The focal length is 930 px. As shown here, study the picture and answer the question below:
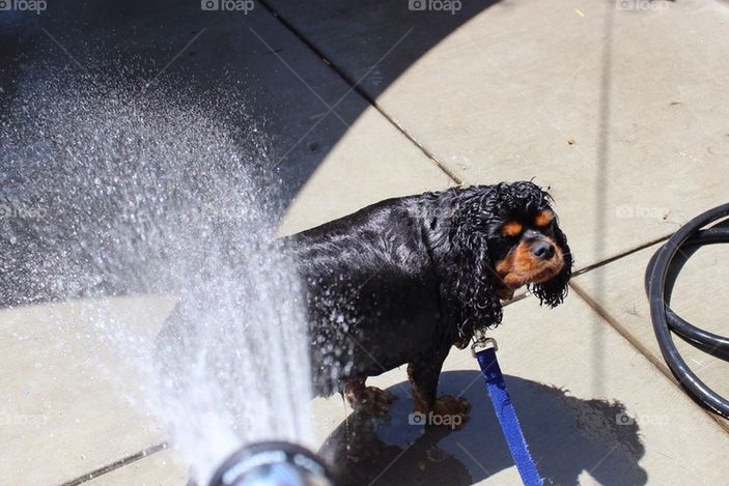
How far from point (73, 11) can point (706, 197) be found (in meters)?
4.11

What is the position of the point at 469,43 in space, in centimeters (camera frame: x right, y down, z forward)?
(65, -123, 570)

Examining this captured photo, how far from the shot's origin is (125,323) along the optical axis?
390 centimetres

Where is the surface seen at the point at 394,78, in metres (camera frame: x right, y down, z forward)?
(0.18, -0.96, 5.43)

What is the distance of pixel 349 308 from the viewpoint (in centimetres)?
292

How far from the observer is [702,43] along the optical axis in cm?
553

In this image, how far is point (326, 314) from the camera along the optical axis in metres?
2.91

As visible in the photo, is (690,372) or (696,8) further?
(696,8)

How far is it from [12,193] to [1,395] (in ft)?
4.29

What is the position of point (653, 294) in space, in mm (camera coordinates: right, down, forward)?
(1186, 213, 3764)

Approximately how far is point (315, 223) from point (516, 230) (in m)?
1.68

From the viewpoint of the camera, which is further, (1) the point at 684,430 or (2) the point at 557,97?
(2) the point at 557,97

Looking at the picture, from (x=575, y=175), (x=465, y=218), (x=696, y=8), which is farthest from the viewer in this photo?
(x=696, y=8)

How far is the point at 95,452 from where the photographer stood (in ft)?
11.2

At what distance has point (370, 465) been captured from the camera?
3.31m

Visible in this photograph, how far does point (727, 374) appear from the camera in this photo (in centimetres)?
354

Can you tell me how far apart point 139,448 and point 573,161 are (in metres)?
2.56

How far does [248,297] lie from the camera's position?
3084 millimetres

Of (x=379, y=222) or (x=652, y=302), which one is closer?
(x=379, y=222)

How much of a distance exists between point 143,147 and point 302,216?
102cm

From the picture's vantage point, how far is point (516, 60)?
5.52 m

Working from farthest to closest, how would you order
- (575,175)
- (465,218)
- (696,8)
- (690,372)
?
1. (696,8)
2. (575,175)
3. (690,372)
4. (465,218)

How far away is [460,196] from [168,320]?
1.05 metres
